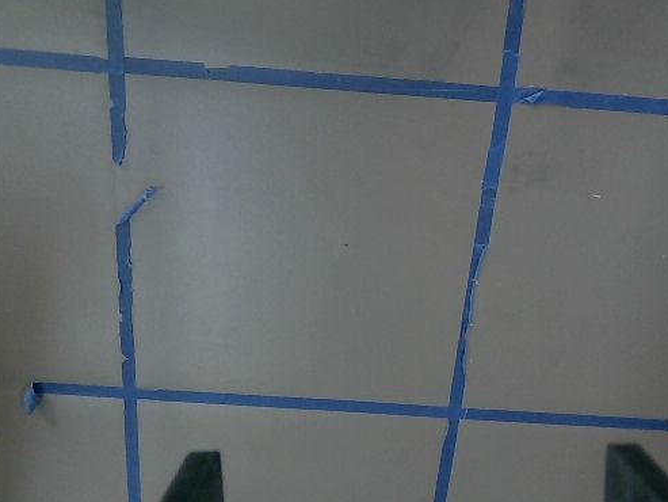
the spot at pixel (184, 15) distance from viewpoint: 37.8 cm
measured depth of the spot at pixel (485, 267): 43.2 cm
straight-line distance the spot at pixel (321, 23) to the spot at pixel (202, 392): 27.5 cm
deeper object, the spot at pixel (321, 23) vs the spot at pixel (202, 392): the spot at pixel (202, 392)
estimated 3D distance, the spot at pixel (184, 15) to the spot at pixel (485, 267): 25.3 cm
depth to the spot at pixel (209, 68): 38.9 cm
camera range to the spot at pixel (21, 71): 39.2 cm
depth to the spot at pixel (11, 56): 38.9 cm
